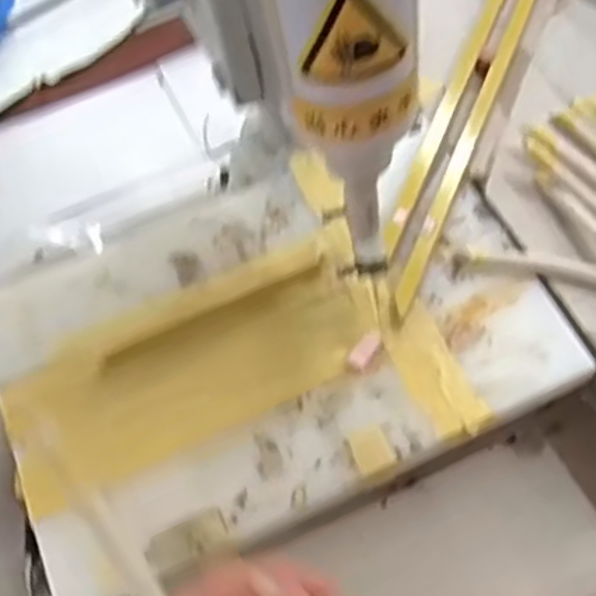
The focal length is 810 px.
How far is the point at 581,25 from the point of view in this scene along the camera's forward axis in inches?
21.10

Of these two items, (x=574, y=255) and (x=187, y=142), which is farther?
(x=187, y=142)

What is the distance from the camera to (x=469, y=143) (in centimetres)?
49.1

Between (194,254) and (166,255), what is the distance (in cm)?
1.7

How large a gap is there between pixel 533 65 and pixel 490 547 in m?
0.305

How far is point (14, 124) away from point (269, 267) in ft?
0.900

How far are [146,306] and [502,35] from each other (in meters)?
0.287

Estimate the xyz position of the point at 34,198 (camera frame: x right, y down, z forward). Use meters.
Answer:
(-0.190, -0.071, 0.609)

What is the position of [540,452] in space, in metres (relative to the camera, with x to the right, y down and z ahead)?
(0.143, 0.091, 0.461)

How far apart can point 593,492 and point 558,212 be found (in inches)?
6.42

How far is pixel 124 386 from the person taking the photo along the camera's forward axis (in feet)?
1.448

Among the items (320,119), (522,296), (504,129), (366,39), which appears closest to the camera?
(366,39)

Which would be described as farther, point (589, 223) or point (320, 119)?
point (589, 223)

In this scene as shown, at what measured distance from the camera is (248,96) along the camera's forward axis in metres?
0.314

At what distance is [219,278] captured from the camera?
476 millimetres

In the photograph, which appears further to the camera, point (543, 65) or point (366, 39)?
point (543, 65)

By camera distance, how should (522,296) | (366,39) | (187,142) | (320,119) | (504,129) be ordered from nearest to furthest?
(366,39)
(320,119)
(522,296)
(504,129)
(187,142)

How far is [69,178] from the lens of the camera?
61.9 cm

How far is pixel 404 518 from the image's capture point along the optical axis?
0.454 metres

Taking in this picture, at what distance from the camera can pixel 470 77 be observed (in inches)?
20.25

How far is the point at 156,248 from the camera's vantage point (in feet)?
1.609

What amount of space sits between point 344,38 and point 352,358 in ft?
0.655

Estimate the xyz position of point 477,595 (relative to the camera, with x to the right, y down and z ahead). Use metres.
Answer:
(0.098, 0.163, 0.428)
